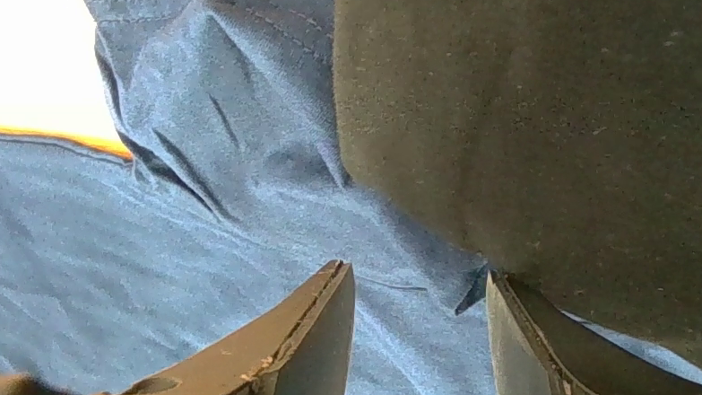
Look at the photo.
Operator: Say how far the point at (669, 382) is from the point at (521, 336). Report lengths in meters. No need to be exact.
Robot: about 0.03 m
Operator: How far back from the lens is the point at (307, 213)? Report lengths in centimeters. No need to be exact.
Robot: about 20 cm
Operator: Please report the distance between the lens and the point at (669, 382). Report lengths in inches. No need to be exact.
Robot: about 3 in
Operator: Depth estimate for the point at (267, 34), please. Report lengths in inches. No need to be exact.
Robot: about 7 in
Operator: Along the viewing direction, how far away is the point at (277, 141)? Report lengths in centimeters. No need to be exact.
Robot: about 19 cm
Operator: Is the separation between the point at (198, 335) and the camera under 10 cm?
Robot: no
